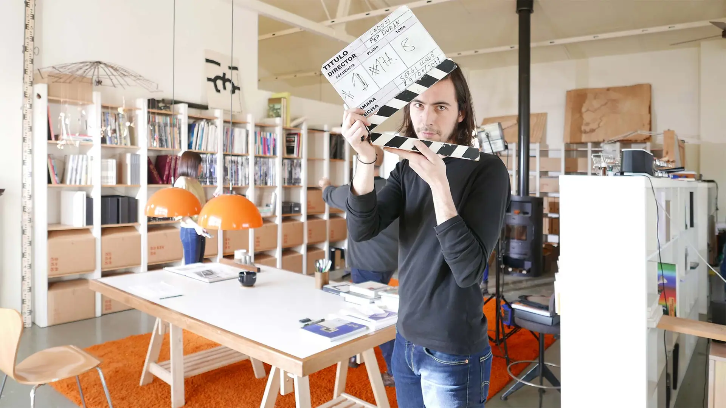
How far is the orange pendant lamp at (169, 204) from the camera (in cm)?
285.7
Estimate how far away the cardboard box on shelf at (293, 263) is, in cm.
680.9
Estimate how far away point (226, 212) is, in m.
2.643
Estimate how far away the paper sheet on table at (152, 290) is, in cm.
299.0
